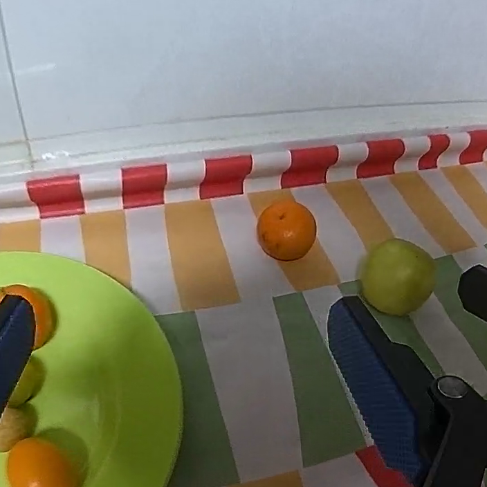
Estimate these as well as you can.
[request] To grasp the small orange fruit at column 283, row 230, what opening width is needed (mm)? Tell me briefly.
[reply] Roughly 41 mm.
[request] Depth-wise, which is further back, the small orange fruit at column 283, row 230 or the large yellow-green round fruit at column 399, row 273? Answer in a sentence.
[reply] The small orange fruit is deeper.
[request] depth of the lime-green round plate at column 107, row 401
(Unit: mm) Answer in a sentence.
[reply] It's about 204 mm away.
